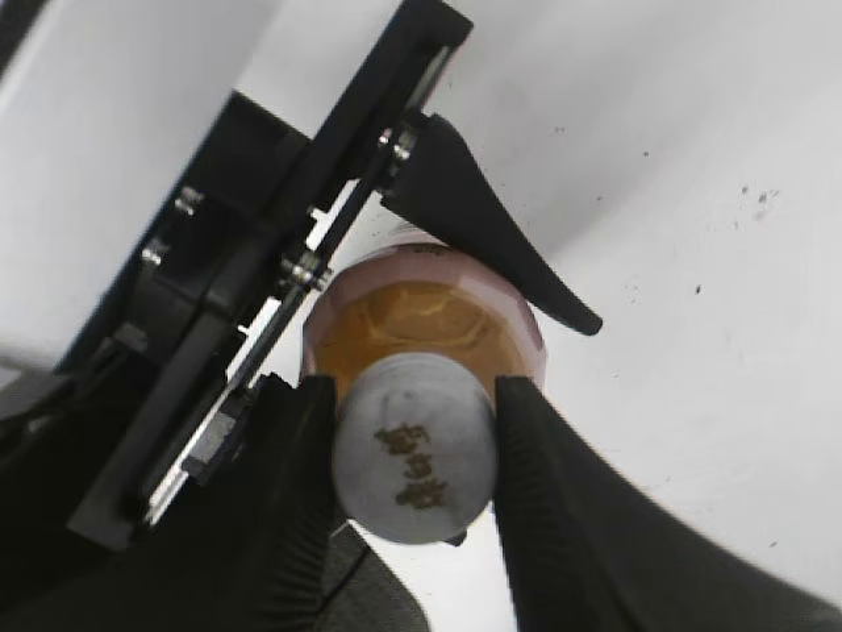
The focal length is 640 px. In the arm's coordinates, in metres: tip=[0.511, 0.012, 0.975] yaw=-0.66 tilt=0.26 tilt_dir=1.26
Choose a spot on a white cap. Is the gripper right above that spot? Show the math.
White cap: pixel (417, 461)
Going straight down, the gripper lands at: (418, 427)
Gap right in the image ≈ 0.001 m
Gap up in the image ≈ 0.002 m
Image right, in the arm's axes = (cos(yaw), sin(yaw)) = (cos(-0.66), sin(-0.66)) = (0.790, -0.613)
Image up, in the arm's axes = (-sin(yaw), cos(yaw)) = (0.613, 0.790)
Move = gap right × image right + gap up × image up = 0.001 × (0.790, -0.613) + 0.002 × (0.613, 0.790) = (0.002, 0.001) m
Target = tip + move = (0.511, 0.012) + (0.002, 0.001) = (0.513, 0.013) m
Distance to move = √(0.002² + 0.001²) = 0.002 m
Lined up (within 0.02 m)? 0.002 < 0.02, so yes
